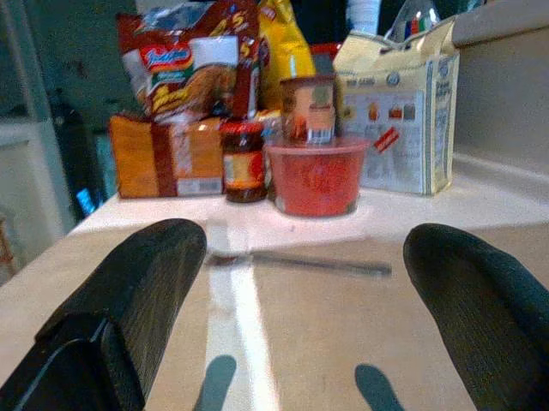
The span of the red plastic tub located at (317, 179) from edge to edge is 3.8 inches.
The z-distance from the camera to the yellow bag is 18.8 inches.
